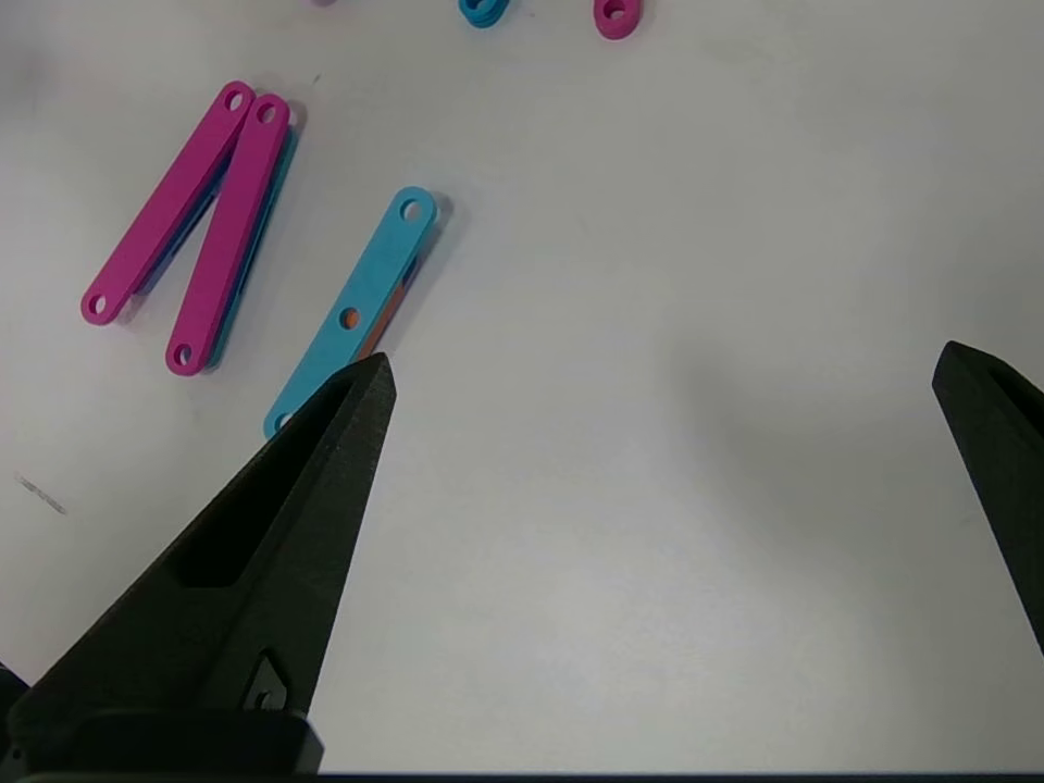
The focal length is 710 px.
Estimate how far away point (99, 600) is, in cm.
31.1
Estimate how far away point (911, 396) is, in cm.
23.6
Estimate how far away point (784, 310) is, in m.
0.251
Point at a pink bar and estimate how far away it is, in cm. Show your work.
Pixel: (206, 150)
Opposite edges: (91, 322), (248, 87)
Apparent size = sqrt((248 - 91)**2 + (322 - 87)**2) = 283 px
Real size ~ 12.8 cm
Distance = focal length * real size / apparent size = 710 * 12.8 / 283 = 32.1 cm
